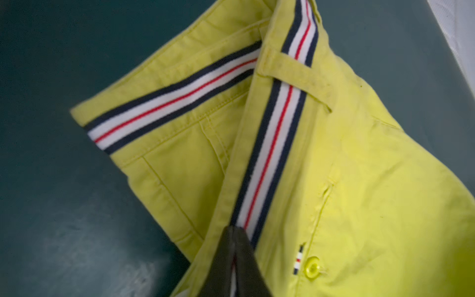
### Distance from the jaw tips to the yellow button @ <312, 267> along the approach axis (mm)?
~13 millimeters.

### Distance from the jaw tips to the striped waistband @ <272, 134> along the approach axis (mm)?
~34 millimeters.

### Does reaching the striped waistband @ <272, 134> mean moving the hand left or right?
Right.

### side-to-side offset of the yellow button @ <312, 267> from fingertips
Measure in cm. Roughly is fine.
Right by 6 centimeters.

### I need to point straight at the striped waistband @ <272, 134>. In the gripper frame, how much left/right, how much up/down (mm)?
Right by 23 millimeters, up by 46 millimeters.

